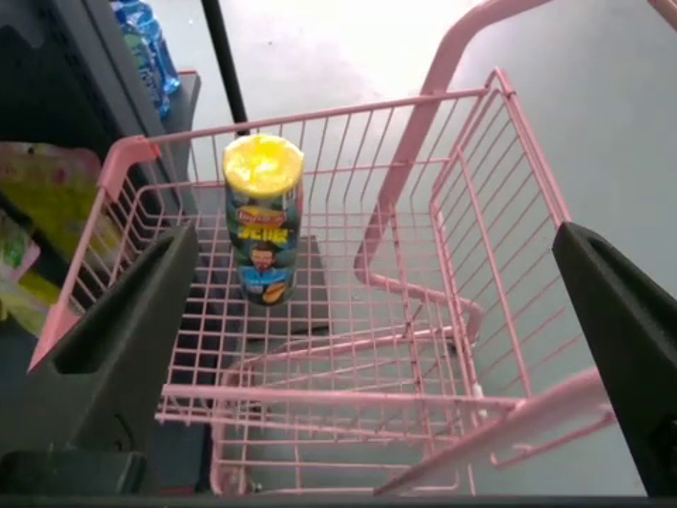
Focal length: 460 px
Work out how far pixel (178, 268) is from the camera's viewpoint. 0.111 m.
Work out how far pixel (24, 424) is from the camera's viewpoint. 0.066 m.
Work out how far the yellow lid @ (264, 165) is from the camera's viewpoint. 0.348 m.
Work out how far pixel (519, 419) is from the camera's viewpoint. 0.268 m.
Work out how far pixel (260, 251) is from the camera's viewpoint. 0.409 m.
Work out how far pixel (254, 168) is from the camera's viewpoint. 0.347 m.
